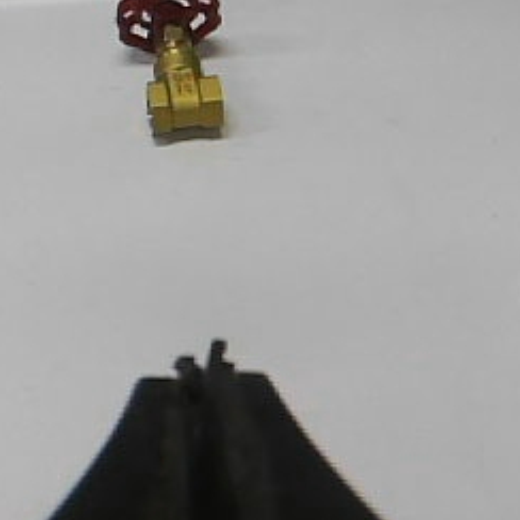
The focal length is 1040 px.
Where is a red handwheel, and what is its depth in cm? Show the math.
Position in the image: (186, 5)
Endpoints: (119, 22), (217, 3)
Apparent size = sqrt((217 - 119)^2 + (22 - 3)^2) = 100 px
Real size ≈ 4.9 cm
Distance = focal length * real size / apparent size = 1040 * 4.9 / 100 = 51.0 cm
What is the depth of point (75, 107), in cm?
50.4
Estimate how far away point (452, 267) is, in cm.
43.6
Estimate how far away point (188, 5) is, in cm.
50.4
